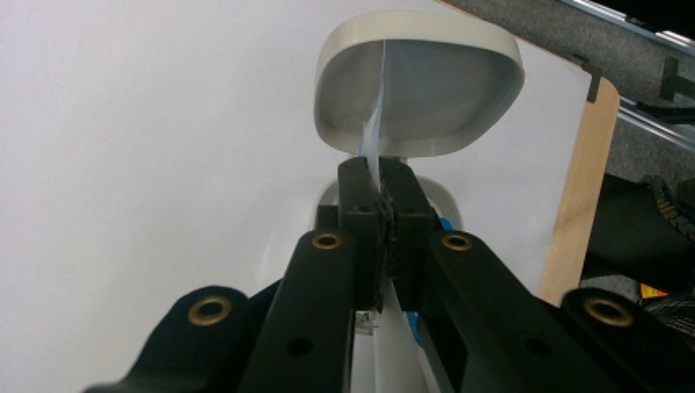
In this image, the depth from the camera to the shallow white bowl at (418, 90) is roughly fourteen centimetres.
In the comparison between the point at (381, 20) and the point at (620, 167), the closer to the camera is the point at (381, 20).
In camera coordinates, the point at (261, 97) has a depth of twenty-nine centimetres.
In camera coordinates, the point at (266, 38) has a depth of thirty-one centimetres.
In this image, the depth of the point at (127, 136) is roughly twenty-seven centimetres.
